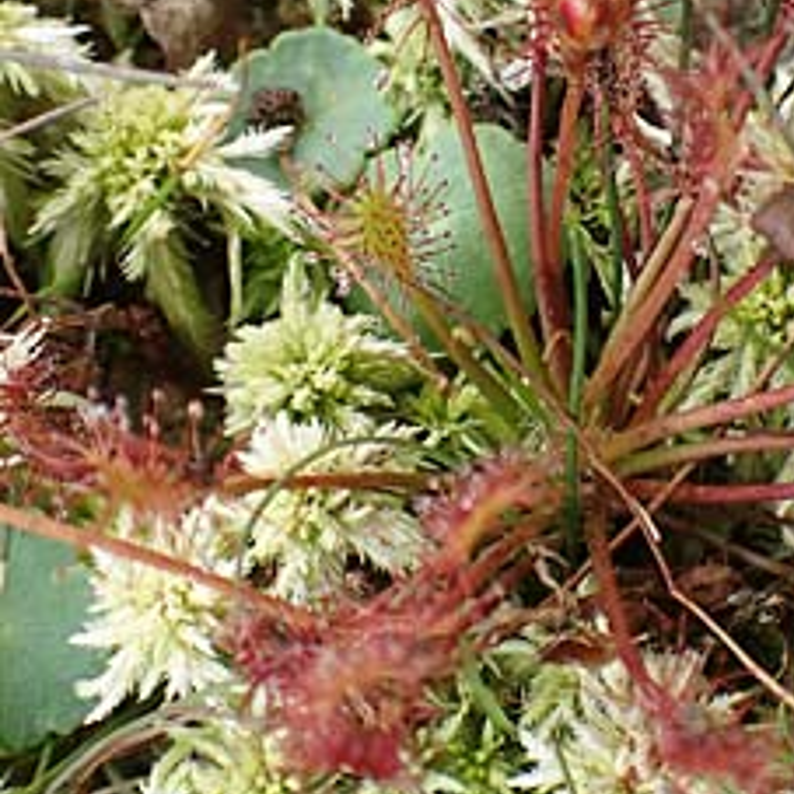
**Question:** The spot at pixel (89, 655) closer than 0.07m to the lens?
**Answer:** no

**Question:** I want to know how far the reddish stem @ (543, 232) is from the camera.
**Answer:** 0.182m

**Question:** Give the 3D distance separating the spot at pixel (166, 362) and the reddish stem @ (543, 232).
**Answer:** 0.033m

**Question:** depth from camera for the spot at pixel (337, 78)
**Answer:** 0.202m

**Question:** Report the depth value at the spot at pixel (355, 515).
**Answer:** 0.182m

**Question:** i need the depth for the spot at pixel (166, 362)
**Answer:** 0.202m

